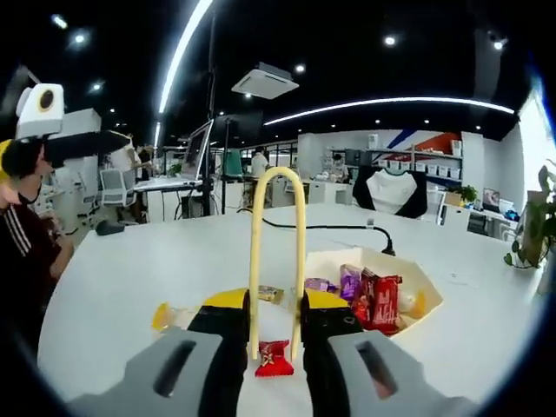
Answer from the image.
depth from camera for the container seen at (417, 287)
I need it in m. 0.19 m.
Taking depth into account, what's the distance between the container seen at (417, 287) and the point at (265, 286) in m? 0.23 m.
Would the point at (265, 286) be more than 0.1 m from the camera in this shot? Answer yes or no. Yes.
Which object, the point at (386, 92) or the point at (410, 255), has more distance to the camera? The point at (386, 92).
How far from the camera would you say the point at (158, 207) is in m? 1.71 m.
